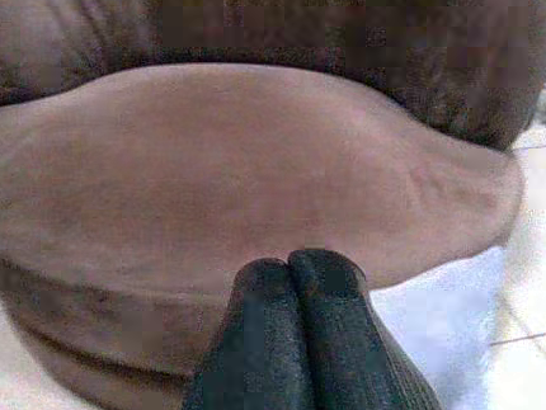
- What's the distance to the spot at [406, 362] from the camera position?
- ~2.6 in.
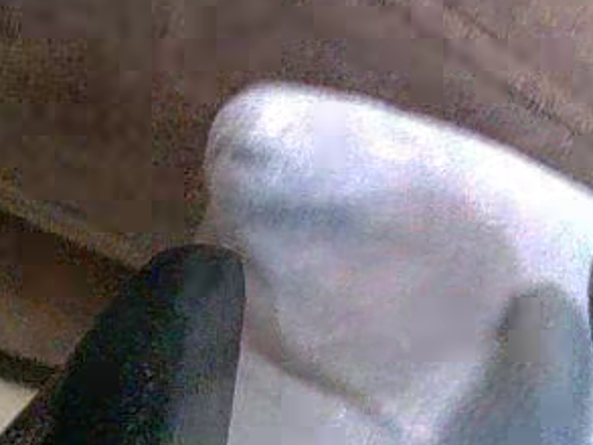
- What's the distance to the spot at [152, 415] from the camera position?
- ~2.7 in.
